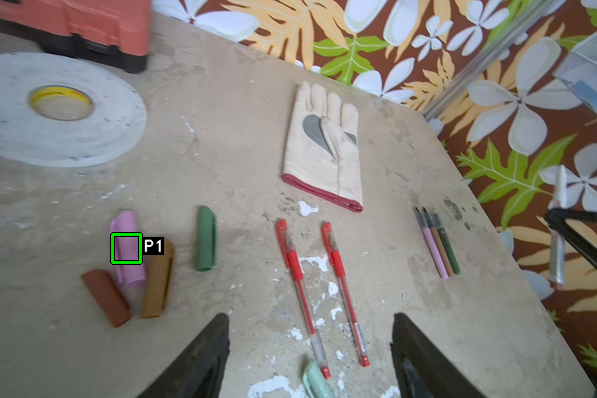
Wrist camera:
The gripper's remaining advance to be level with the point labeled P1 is 80 mm.
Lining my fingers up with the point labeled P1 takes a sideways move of 140 mm left.
